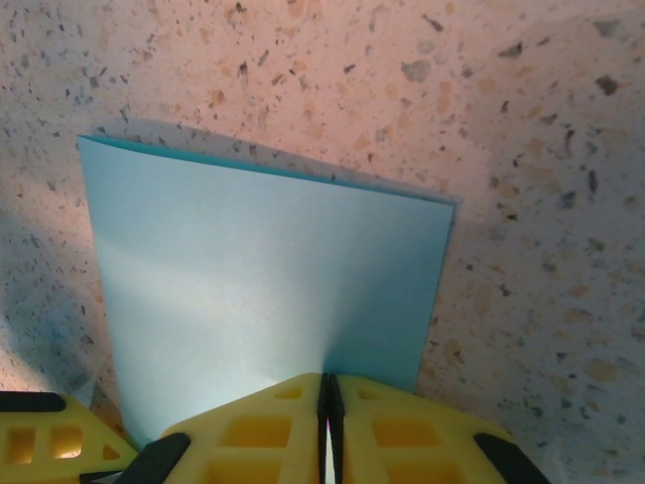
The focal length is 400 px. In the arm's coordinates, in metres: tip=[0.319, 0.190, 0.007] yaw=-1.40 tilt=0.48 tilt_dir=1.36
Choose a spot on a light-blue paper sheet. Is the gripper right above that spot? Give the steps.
Light-blue paper sheet: pixel (249, 276)
Spot straight below the gripper: (331, 390)
Error right in the image: about -0.022 m
Error up in the image: about 0.026 m
Image right, in the arm's axes = (cos(yaw), sin(yaw)) = (cos(-1.40), sin(-1.40)) = (0.170, -0.985)
Image up, in the arm's axes = (-sin(yaw), cos(yaw)) = (0.985, 0.170)
Move = error right * image right + error up * image up = -0.022 * (0.170, -0.985) + 0.026 * (0.985, 0.170) = (0.022, 0.026) m
New position = tip + move = (0.319, 0.190) + (0.022, 0.026) = (0.341, 0.216) m
Length of the move = sqrt(0.022^2 + 0.026^2) = 0.034 m
Lined up (within 0.02 m)? 0.034 >= 0.02, so no
